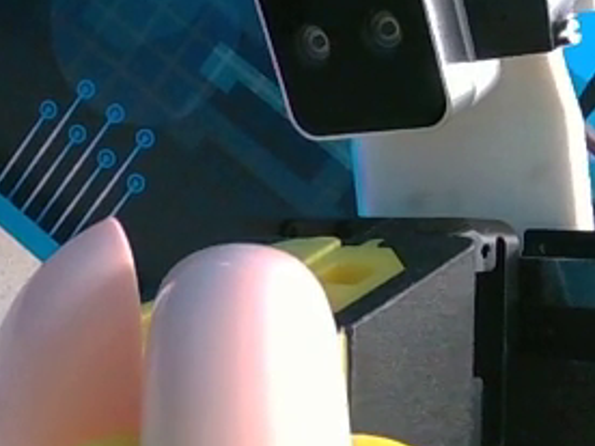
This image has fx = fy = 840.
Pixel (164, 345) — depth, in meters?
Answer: 0.079
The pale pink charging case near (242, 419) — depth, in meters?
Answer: 0.073
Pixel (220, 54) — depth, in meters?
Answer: 0.739
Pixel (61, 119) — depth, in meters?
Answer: 0.776
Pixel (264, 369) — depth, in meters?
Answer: 0.076
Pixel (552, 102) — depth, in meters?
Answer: 0.169
